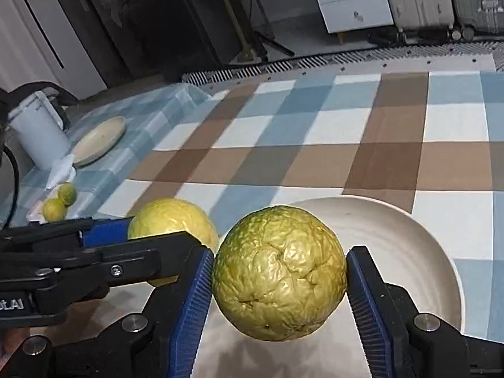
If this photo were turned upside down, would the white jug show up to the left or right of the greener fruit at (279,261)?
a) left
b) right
b
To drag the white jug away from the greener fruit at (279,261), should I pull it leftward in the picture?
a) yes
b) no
a
